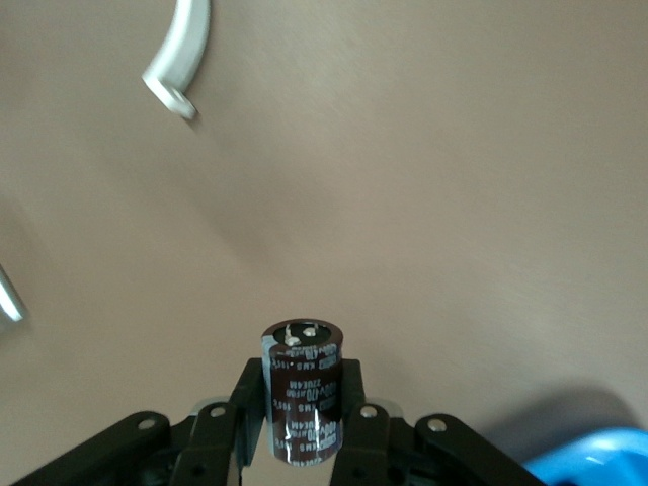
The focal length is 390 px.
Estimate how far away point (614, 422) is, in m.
0.264
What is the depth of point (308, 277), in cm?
27.8
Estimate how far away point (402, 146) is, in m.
0.256
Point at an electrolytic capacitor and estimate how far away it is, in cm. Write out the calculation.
Position in the image: (302, 390)
Endpoints: (302, 319), (302, 465)
Size in pixels = 465 - 319 = 146 px
Physical size: about 5.4 cm
Depth = focal length * physical size / size in pixels = 390 * 5.4 / 146 = 14.4 cm
